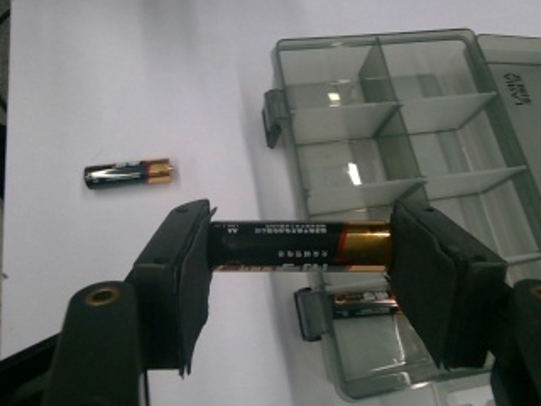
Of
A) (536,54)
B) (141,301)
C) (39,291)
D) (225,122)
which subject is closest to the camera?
(141,301)

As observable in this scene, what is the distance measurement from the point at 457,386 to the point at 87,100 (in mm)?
267

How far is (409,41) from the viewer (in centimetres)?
23.2

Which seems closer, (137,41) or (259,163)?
(259,163)

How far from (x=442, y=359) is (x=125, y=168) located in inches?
7.59

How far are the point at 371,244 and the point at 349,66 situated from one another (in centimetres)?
19.3

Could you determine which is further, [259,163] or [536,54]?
[536,54]

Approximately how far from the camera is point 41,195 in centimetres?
21.9

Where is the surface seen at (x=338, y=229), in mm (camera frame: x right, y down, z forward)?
(16, 6, 85)

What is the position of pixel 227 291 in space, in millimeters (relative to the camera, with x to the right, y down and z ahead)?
(-25, 51, 211)

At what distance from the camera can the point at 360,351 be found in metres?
0.207

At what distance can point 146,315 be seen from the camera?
2.57 inches

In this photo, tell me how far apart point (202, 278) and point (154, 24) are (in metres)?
0.245

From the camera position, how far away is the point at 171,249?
2.73 inches

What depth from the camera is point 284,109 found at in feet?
0.678

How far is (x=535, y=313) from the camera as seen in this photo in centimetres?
5.7

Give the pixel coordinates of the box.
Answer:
(425,161)

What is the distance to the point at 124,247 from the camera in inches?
8.41
